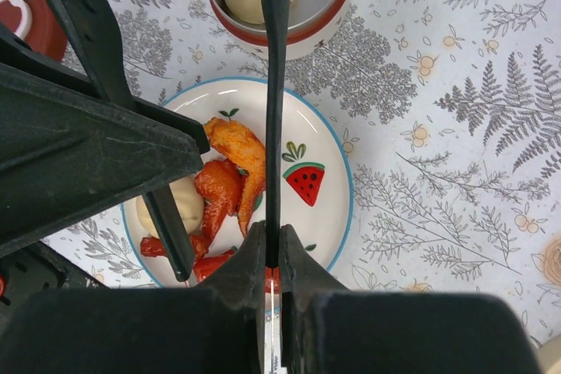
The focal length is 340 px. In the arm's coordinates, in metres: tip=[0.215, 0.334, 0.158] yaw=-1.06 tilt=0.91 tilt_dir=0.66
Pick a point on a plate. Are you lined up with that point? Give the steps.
Plate: pixel (227, 97)
Spot straight below the gripper: (274, 232)
Error right in the picture ≈ -0.068 m
Error up in the picture ≈ 0.104 m
Picture right, in the arm's axes = (cos(yaw), sin(yaw)) = (cos(-1.06), sin(-1.06)) = (0.489, -0.872)
Picture up, in the arm's axes = (-sin(yaw), cos(yaw)) = (0.872, 0.489)
Move = error right · picture right + error up · picture up = -0.068 · (0.489, -0.872) + 0.104 · (0.872, 0.489) = (0.057, 0.110) m
New position = tip + move = (0.215, 0.334) + (0.057, 0.110) = (0.272, 0.444) m
Length of the move = √(0.057² + 0.110²) = 0.124 m
Lined up (within 0.02 m)? 0.124 ≥ 0.02, so no
